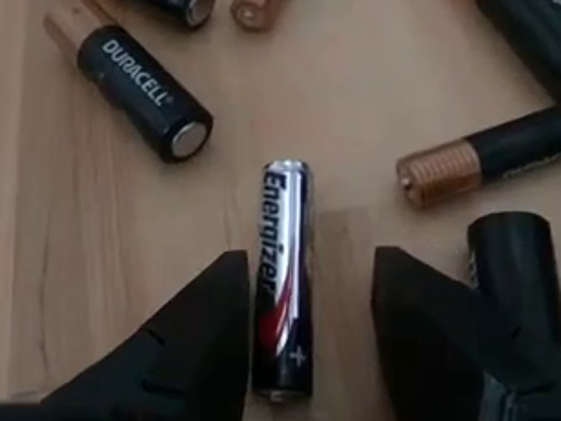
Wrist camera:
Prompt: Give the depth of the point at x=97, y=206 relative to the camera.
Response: 12.0 cm.

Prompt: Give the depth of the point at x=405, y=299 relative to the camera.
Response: 8.8 cm.

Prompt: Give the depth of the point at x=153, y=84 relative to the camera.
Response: 11.7 cm.

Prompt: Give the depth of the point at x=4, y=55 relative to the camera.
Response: 13.8 cm.

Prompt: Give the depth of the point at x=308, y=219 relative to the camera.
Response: 11.1 cm.

